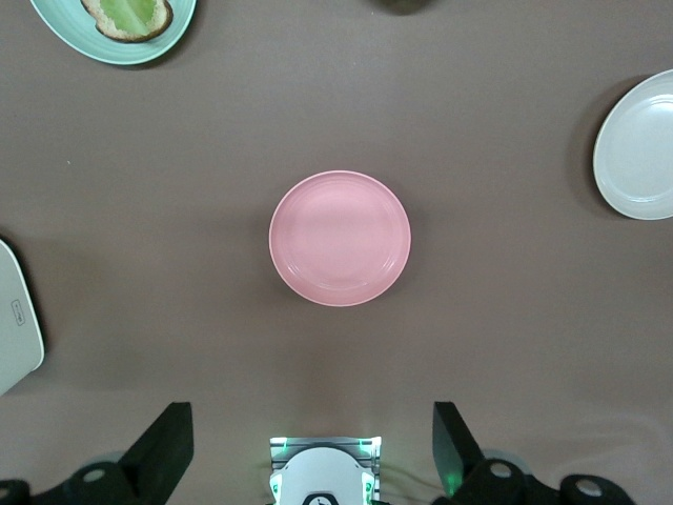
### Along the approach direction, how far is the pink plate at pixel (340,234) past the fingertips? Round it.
17in.

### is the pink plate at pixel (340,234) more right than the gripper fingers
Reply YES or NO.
YES.

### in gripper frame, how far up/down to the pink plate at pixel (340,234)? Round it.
Up: 2in.

